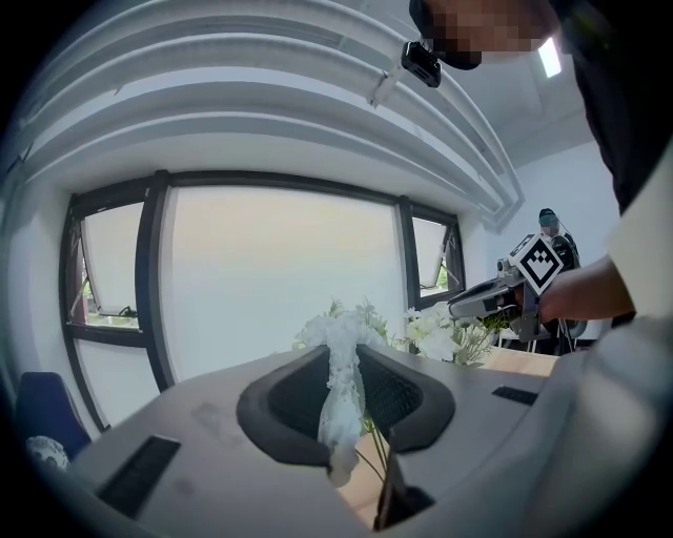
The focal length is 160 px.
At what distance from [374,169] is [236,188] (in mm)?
801

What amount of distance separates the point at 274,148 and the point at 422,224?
141.0cm

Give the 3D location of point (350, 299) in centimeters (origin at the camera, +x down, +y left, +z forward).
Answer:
(20.2, -7.7, 100.0)

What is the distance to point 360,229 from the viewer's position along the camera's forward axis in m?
1.068

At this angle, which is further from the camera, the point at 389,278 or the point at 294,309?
the point at 389,278

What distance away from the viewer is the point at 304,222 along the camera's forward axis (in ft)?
2.975

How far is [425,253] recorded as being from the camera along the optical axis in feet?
4.897

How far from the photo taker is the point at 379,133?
0.758m

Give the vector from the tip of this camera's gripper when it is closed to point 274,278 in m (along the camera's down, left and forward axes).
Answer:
(0.003, 0.350, 0.708)

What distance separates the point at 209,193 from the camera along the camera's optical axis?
26.96 inches

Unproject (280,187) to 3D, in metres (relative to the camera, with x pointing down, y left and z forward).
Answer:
(-0.475, 0.341, 0.840)

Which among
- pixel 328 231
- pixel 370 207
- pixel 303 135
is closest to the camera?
pixel 303 135

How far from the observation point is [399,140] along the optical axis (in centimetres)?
80.5

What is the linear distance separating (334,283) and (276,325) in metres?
0.417

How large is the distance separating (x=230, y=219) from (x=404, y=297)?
4.207 feet

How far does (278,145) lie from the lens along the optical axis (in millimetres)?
578

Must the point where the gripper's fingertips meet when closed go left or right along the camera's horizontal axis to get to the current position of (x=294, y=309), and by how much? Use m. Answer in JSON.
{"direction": "left", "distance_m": 0.250}

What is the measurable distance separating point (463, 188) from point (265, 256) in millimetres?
1776

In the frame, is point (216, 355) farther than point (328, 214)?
No

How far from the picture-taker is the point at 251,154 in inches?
23.63

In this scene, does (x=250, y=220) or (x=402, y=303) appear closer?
(x=250, y=220)

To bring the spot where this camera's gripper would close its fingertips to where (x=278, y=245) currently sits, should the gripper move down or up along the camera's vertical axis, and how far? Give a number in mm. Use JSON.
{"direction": "up", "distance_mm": 181}

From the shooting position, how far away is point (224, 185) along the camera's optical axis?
2.320 feet

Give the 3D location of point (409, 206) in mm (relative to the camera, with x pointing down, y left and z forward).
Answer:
(-508, -580, 1187)

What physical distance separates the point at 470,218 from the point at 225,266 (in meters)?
2.169

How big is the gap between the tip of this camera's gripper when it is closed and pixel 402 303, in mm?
1210

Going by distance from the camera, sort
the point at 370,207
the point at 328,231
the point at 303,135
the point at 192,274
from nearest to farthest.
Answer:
the point at 303,135 < the point at 192,274 < the point at 328,231 < the point at 370,207
